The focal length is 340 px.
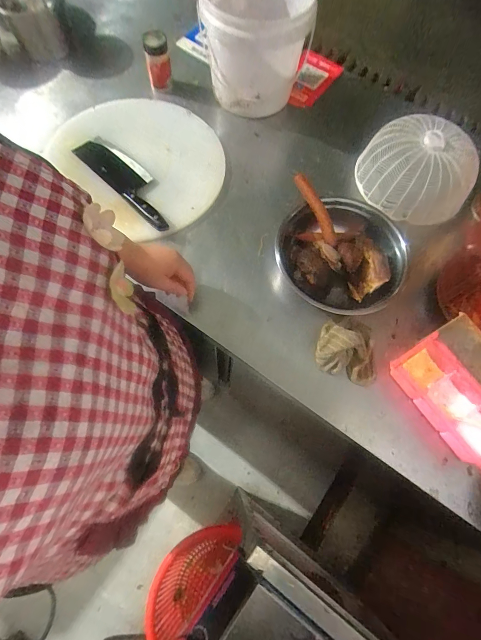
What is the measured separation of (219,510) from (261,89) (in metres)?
1.34

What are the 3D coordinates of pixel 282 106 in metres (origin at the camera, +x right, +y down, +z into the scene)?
(0.100, -0.508, 0.817)

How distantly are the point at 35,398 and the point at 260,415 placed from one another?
1.15 metres

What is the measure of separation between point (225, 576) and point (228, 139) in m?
0.89

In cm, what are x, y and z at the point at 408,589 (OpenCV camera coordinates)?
(44.8, 72.1, 91.8)

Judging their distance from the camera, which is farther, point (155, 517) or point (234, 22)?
point (155, 517)

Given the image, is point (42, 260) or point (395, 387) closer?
point (42, 260)

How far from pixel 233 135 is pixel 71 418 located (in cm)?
83.7

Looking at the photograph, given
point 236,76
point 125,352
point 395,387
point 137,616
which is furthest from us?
point 137,616

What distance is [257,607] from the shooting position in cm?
48.6

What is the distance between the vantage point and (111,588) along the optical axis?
1184mm

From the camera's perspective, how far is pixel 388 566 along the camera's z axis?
1.05 metres

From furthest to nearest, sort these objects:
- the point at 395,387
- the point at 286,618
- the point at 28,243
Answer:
the point at 395,387 > the point at 286,618 > the point at 28,243

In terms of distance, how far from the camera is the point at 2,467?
0.517 ft

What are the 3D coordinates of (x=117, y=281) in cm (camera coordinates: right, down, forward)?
(-8.1, -2.6, 22.7)

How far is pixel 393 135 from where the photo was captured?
2.279 feet

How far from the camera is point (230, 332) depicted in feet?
2.11

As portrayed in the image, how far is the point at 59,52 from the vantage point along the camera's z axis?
2.841 feet

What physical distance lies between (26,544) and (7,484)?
0.04 metres

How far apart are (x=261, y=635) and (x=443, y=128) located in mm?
895

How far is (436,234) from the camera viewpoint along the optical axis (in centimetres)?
74.4

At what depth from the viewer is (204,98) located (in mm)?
842

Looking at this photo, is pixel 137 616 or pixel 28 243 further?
pixel 137 616
